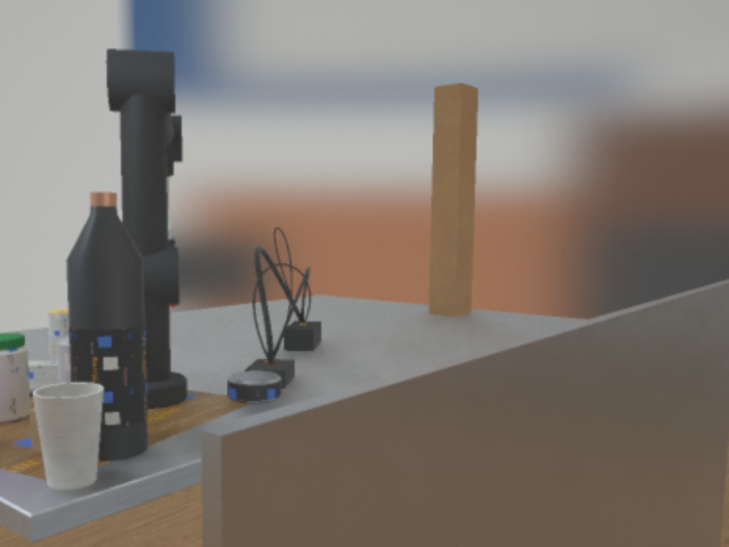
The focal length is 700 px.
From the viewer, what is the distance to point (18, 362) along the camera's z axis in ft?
3.045

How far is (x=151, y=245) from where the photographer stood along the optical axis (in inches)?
40.50

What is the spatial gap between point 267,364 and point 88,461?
509 millimetres

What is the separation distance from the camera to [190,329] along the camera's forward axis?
70.26 inches

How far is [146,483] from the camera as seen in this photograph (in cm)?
74.5

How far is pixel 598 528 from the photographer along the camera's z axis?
1.094 meters

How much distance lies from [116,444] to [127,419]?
3.1 centimetres

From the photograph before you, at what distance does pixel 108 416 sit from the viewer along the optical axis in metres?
0.786

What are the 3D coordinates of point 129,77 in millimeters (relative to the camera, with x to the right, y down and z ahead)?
(-344, -285, 1016)

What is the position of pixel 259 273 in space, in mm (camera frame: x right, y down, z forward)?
(-193, 1, 1272)

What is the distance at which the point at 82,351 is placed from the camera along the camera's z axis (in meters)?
0.781

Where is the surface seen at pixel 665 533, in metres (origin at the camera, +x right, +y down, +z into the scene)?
(0.597, 0.521, 1.437)

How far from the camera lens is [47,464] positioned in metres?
0.698

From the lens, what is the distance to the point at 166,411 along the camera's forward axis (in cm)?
100.8

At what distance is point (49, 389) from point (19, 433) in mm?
208
